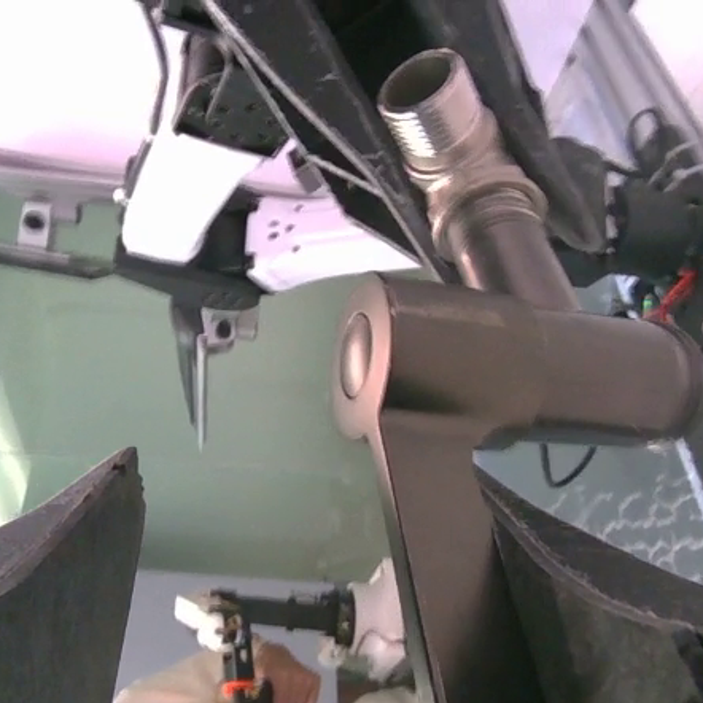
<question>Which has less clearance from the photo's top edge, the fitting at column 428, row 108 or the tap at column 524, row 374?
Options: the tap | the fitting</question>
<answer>the fitting</answer>
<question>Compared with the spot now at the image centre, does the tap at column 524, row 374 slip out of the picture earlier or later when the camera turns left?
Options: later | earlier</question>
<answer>earlier</answer>
